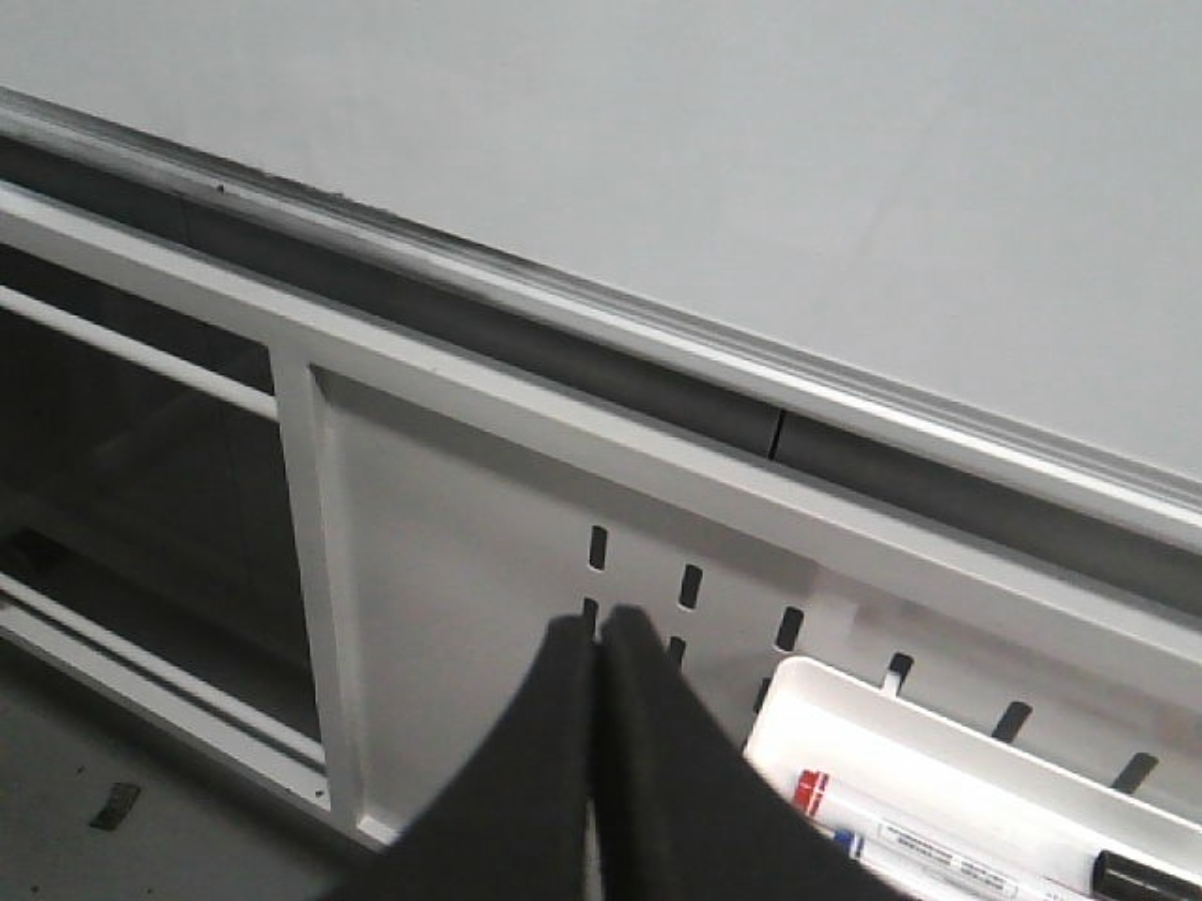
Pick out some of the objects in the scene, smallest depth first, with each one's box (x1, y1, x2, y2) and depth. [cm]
- red marker: [794, 770, 1087, 901]; 31.5 cm
- white plastic tray: [746, 657, 1202, 880]; 33.8 cm

